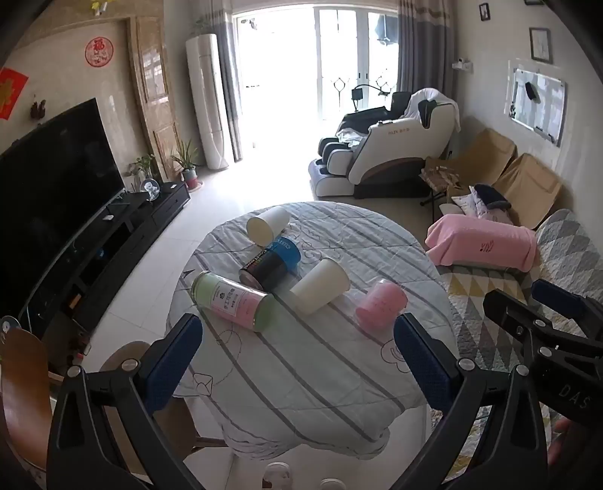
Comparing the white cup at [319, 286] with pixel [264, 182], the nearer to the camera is the white cup at [319, 286].
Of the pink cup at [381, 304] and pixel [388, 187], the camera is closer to the pink cup at [381, 304].
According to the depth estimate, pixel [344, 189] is 6 feet from the camera.
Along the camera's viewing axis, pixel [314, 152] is 9 feet out.
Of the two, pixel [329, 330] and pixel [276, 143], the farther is pixel [276, 143].
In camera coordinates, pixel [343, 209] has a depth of 2 feet.
